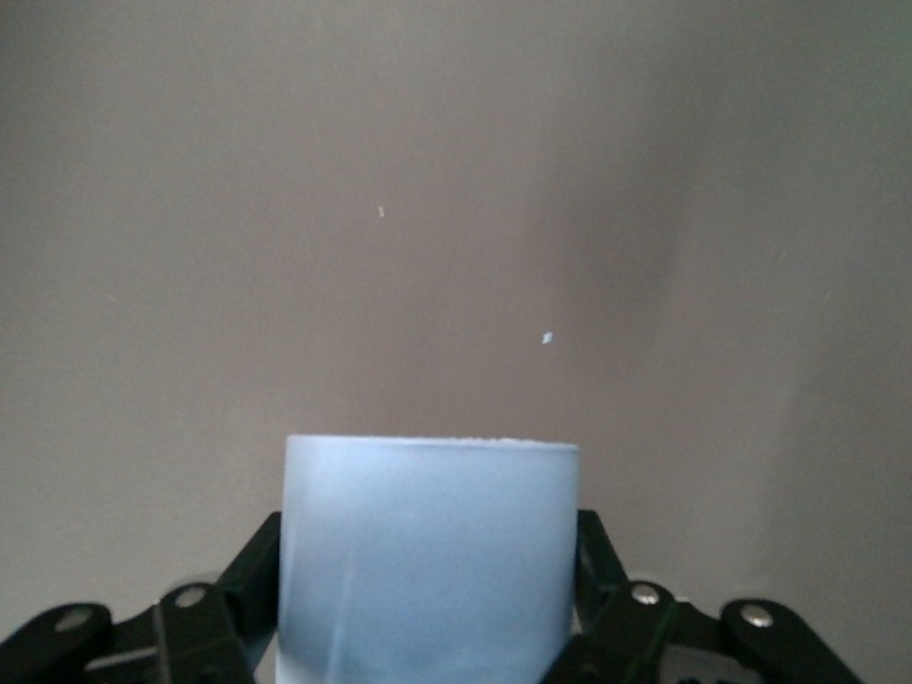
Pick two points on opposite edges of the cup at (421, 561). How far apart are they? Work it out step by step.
True span ≈ 6.5 cm
Opposite edges: (281, 559), (573, 564)
Apparent span = sqrt((573 - 281)^2 + (564 - 559)^2) = 292 px
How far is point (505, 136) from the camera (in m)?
0.407
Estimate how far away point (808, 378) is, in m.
0.433
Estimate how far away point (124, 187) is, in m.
0.399
